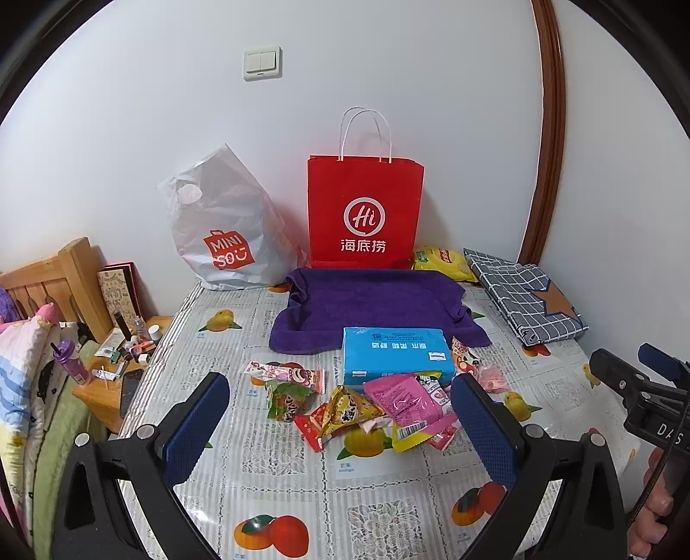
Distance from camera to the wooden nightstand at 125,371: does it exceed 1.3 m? no
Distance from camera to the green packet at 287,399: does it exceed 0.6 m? no
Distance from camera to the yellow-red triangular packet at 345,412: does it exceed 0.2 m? yes
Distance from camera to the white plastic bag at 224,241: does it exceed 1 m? no
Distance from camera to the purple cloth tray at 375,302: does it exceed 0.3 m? yes
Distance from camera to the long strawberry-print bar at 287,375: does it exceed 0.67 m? no
